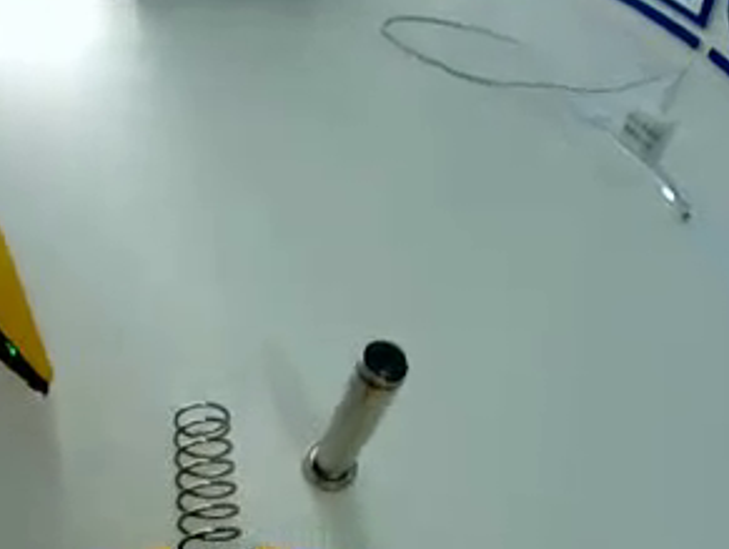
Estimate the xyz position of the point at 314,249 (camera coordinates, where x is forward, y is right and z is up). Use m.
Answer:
(0.219, -0.021, 0.010)

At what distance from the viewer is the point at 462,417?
0.589 feet

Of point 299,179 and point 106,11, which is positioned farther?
point 106,11

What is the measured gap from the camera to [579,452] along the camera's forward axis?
18.2 cm

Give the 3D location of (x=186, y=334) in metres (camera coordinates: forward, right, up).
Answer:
(0.173, -0.061, -0.021)

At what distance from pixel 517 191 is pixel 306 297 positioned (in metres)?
0.16

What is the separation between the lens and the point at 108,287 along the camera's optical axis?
17.8cm

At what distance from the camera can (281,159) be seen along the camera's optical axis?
26.2cm

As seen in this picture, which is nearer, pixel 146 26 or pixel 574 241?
pixel 574 241

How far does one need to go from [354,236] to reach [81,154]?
5.56 inches

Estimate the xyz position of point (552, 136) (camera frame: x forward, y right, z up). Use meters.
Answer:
(0.372, 0.146, 0.101)

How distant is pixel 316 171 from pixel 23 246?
143 millimetres

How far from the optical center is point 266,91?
0.31 meters

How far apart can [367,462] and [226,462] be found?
4.4cm

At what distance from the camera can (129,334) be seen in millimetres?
167

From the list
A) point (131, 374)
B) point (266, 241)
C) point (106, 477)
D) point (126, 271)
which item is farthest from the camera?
point (266, 241)

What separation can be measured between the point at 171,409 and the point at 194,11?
1.265 ft

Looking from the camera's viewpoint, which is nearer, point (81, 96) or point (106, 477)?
point (106, 477)

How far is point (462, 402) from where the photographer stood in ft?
0.60

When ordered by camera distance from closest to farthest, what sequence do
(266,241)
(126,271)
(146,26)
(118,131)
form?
(126,271)
(266,241)
(118,131)
(146,26)

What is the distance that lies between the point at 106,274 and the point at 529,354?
0.561 feet

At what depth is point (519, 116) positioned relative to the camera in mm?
379

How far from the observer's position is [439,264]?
233 mm
